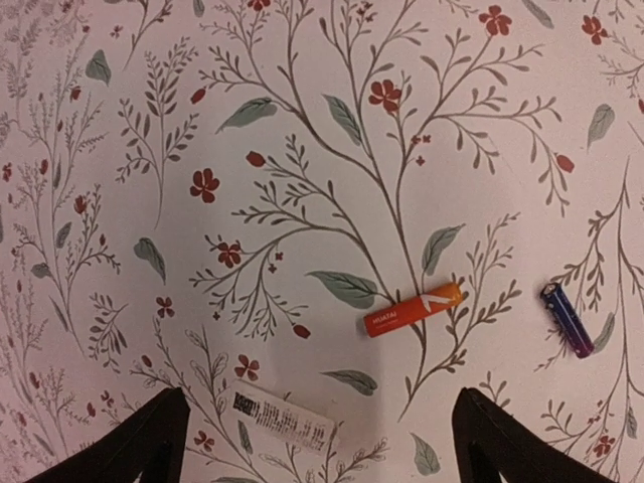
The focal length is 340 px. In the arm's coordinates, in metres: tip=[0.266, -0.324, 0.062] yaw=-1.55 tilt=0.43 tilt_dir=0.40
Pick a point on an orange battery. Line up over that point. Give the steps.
Orange battery: pixel (444, 297)
Spot straight below the gripper: (342, 346)
Gap right in the picture ≈ 0.044 m
Gap up in the picture ≈ 0.025 m
Picture right, in the arm's axes = (cos(yaw), sin(yaw)) = (cos(-1.55), sin(-1.55)) = (0.021, -1.000)
Picture up, in the arm's axes = (-sin(yaw), cos(yaw)) = (1.000, 0.021)
Move = gap right × picture right + gap up × picture up = 0.044 × (0.021, -1.000) + 0.025 × (1.000, 0.021) = (0.026, -0.043) m
New position = tip + move = (0.266, -0.324) + (0.026, -0.043) = (0.292, -0.367) m
Length of the move = √(0.026² + (-0.043)²) = 0.050 m
Lined up to begin with (within 0.02 m)? 0.050 ≥ 0.02, so no
